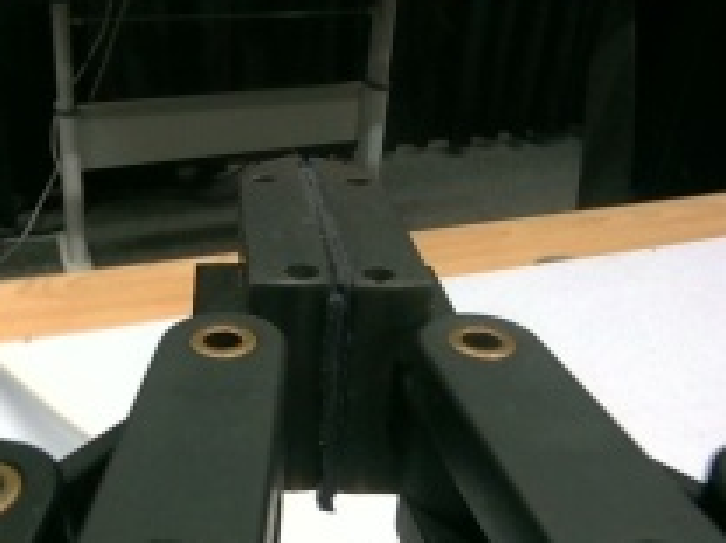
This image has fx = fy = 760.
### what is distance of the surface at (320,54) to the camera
Roughly 2.24 m.

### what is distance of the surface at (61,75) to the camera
Roughly 1.53 m.

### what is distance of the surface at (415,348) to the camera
Roughly 0.08 m.

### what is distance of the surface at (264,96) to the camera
Roughly 1.89 m.

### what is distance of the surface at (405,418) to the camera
Roughly 0.09 m.

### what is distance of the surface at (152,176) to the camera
Roughly 2.19 m.

